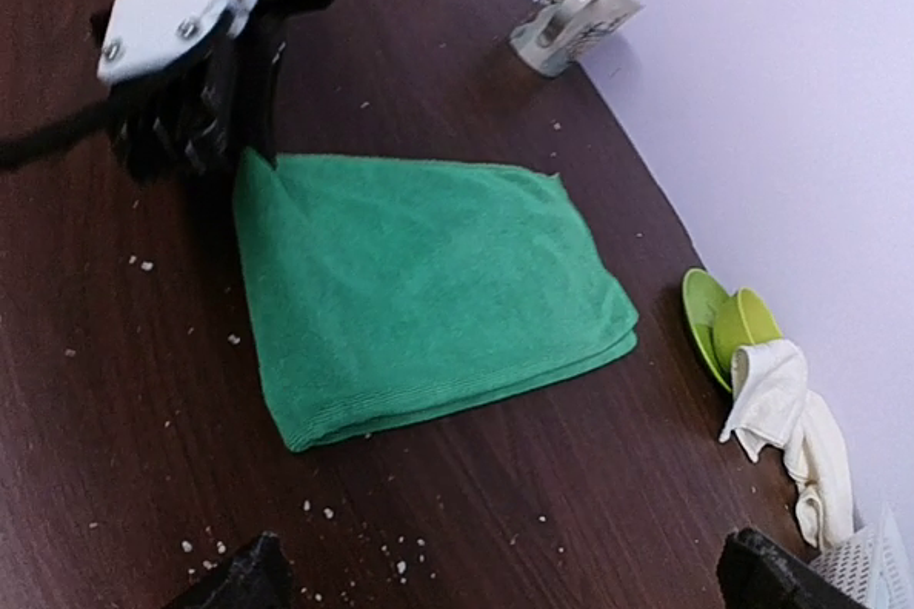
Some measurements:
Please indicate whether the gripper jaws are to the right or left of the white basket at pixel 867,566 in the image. left
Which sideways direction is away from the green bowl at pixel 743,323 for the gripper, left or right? left
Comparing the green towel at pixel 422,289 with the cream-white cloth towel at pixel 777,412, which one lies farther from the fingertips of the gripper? cream-white cloth towel
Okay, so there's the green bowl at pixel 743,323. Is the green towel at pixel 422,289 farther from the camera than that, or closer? closer
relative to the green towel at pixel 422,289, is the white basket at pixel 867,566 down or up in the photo down
